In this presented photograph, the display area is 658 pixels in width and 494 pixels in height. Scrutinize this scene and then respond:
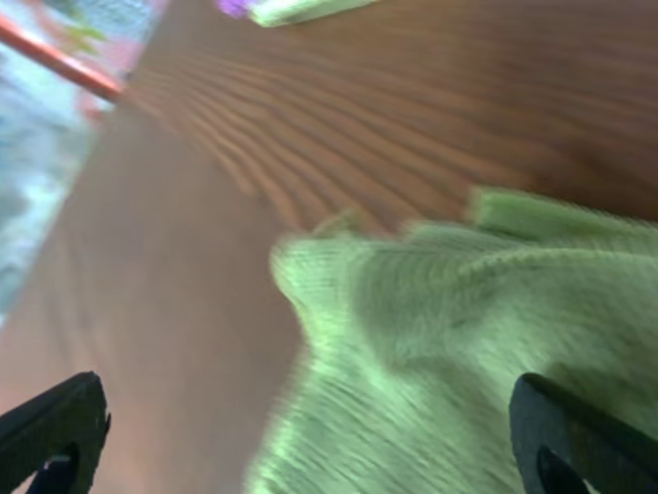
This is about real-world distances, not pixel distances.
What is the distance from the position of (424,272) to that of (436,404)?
0.125 ft

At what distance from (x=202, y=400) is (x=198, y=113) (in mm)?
255

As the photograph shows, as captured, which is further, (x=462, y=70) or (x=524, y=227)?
(x=462, y=70)

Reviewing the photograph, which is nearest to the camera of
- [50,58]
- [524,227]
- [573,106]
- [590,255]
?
[590,255]

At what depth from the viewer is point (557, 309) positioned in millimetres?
113

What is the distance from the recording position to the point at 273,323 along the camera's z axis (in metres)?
0.231

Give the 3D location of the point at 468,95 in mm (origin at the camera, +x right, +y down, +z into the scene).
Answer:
(60, -66, 196)

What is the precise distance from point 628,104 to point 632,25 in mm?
32

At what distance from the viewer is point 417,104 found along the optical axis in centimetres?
21.4

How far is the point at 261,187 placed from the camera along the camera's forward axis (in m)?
0.282

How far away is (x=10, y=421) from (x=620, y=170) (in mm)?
170

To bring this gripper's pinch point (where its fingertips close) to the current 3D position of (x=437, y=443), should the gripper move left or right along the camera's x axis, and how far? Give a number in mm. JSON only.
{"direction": "right", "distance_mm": 37}

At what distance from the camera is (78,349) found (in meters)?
0.401

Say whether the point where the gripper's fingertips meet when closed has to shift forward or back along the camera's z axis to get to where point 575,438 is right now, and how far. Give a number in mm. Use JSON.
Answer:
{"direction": "back", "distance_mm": 19}

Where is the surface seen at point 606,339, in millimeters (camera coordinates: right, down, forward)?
(64, 21, 106)

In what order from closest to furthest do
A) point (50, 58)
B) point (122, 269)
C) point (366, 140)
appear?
point (366, 140)
point (122, 269)
point (50, 58)

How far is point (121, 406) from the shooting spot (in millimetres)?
310

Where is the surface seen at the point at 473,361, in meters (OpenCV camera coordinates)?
(0.040, 0.032, 0.127)

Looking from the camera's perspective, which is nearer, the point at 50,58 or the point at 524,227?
the point at 524,227

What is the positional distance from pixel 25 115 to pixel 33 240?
245 millimetres

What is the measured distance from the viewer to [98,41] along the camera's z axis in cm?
76.6

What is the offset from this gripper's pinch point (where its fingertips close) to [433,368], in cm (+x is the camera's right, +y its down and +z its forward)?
(3.7, 0.1, 3.8)

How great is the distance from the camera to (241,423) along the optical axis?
22.2 cm

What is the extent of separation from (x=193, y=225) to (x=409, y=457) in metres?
0.242

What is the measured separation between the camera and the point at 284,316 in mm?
227

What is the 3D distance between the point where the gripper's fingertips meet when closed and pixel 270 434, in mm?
125

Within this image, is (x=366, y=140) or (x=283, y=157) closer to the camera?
(x=366, y=140)
